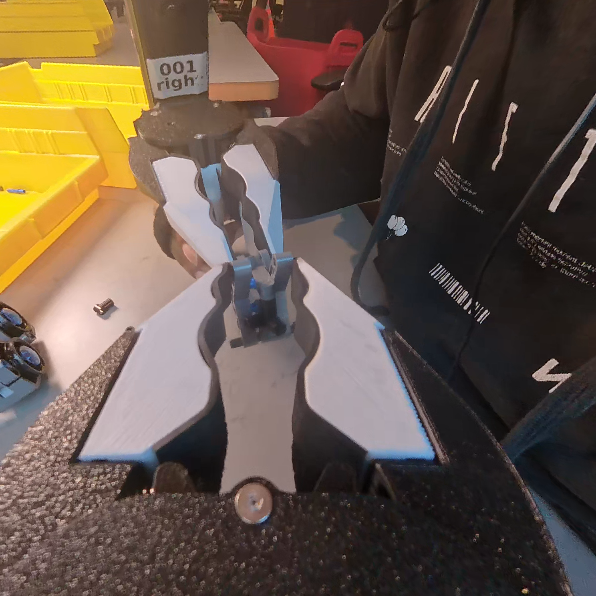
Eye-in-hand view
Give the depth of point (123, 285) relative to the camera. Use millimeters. 287mm
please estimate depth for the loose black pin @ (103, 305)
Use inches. 10.2in
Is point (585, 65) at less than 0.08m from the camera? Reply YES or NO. NO
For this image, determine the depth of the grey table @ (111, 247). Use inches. 12.9in
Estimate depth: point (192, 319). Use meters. 0.096m
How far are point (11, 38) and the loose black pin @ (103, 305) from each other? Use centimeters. 90.0cm
